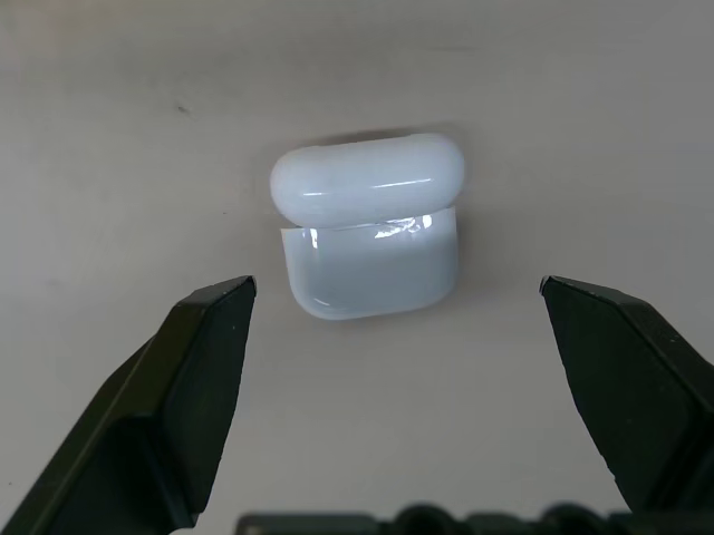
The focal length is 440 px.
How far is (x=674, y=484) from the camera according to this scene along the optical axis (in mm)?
64

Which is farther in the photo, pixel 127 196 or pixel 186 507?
pixel 127 196

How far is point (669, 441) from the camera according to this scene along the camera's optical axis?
0.209ft

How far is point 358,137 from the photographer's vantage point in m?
0.129

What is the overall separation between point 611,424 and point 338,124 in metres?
0.100

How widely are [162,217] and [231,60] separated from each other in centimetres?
4.9

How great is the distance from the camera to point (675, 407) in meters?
0.063

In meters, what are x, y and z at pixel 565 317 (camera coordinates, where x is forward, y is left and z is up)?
(0.094, -0.044, -0.010)

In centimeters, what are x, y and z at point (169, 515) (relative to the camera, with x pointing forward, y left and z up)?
(6.7, 3.0, -3.8)

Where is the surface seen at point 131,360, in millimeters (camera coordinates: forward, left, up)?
(68, 36, -14)

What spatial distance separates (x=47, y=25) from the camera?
0.115 metres

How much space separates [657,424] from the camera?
2.60 inches

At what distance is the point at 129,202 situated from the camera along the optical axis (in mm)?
126

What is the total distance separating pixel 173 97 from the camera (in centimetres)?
12.2

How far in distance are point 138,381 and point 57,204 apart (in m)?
0.090

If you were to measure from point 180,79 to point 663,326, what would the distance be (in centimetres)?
12.8

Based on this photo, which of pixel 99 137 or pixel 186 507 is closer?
pixel 186 507

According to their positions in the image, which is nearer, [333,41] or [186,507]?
[186,507]

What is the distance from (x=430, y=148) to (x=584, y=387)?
65 millimetres

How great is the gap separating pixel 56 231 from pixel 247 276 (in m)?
0.067

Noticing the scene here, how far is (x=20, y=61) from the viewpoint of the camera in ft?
0.382
